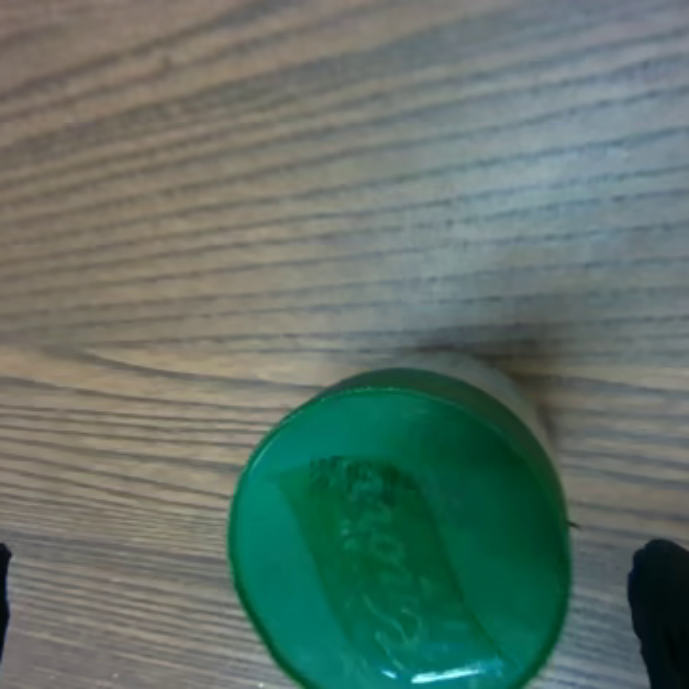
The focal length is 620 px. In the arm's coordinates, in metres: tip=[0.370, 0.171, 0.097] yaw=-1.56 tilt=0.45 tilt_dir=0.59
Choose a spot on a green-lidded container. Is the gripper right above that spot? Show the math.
Green-lidded container: at (402, 538)
Going straight down, the gripper lands at: (364, 522)
Gap right in the image ≈ 0.007 m
Gap up in the image ≈ -0.002 m
Image right, in the arm's axes = (cos(yaw), sin(yaw)) = (cos(-1.56), sin(-1.56)) = (0.011, -1.000)
Image up, in the arm's axes = (-sin(yaw), cos(yaw)) = (1.000, 0.011)
Move = gap right * image right + gap up * image up = 0.007 * (0.011, -1.000) + (-0.002) * (1.000, 0.011) = (-0.002, -0.007) m
Goal = tip + move = (0.370, 0.171) + (-0.002, -0.007) = (0.368, 0.164) m
Length of the move = sqrt((-0.002)^2 + (-0.007)^2) = 0.007 m
Lined up (within 0.02 m)? 0.007 < 0.02, so yes
